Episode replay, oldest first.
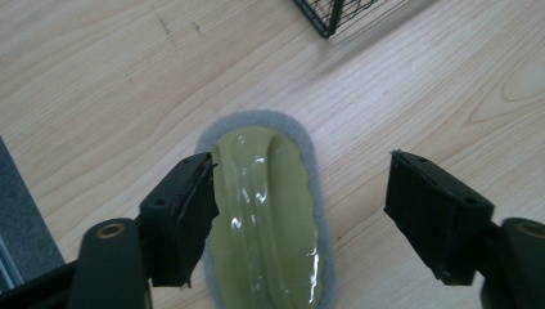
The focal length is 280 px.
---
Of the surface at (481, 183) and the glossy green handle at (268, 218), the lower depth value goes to the glossy green handle at (268, 218).
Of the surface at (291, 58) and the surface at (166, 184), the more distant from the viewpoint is the surface at (291, 58).
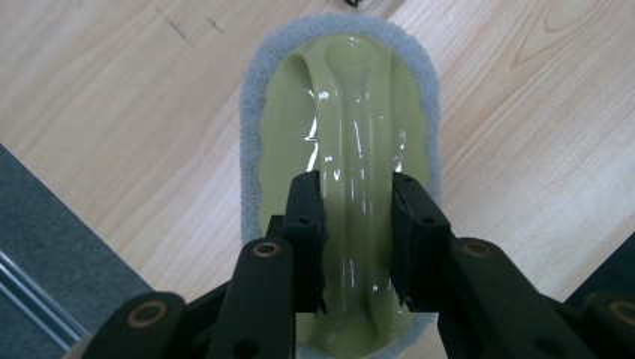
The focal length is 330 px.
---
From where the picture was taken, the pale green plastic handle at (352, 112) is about 3.6 in away.
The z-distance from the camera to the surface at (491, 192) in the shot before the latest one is 7.1 in.
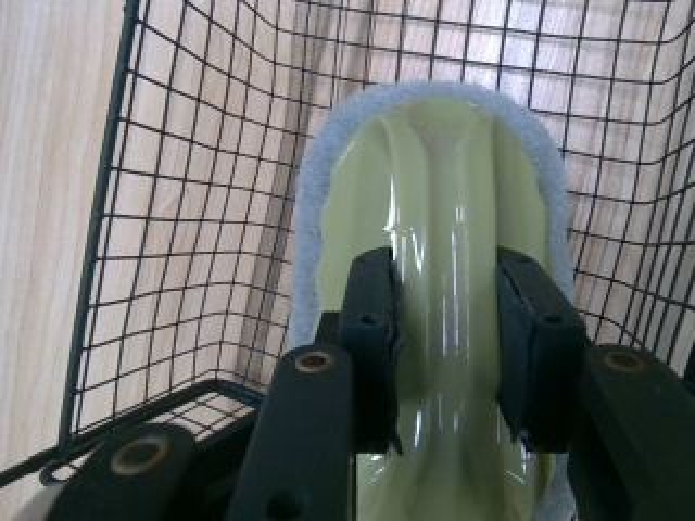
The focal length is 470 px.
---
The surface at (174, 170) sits 8.6 in from the camera.
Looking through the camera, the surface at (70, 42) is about 9.5 in away.
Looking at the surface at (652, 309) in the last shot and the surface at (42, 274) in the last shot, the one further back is the surface at (42, 274) in the last shot.
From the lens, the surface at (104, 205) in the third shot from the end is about 7.8 in away.
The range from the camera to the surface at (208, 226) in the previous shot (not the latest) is 9.0 in.
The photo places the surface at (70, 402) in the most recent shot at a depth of 5.4 in.
